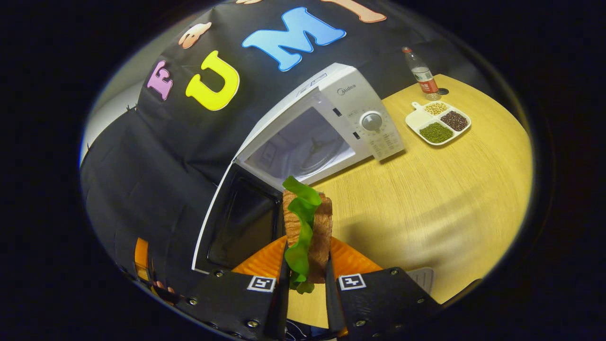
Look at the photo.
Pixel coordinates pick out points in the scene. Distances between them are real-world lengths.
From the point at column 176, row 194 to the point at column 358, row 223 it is fifty-five inches.
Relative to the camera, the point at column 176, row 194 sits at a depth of thirty-eight inches.
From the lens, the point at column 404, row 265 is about six inches away.
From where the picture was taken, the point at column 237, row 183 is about fourteen inches away.
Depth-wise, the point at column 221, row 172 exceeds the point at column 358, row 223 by twenty-four inches.
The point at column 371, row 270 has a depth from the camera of three inches.
